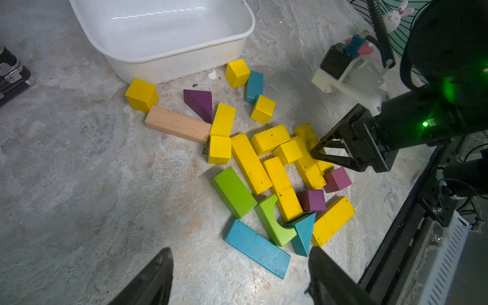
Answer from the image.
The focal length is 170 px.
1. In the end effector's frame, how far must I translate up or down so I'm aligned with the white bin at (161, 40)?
Up by 0.121m
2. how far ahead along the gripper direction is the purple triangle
0.201m
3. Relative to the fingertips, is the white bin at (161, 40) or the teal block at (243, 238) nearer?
The teal block
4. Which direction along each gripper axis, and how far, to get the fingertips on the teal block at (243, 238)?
Right by 0.003m / down by 0.103m / forward by 0.091m
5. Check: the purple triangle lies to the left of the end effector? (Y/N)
Y
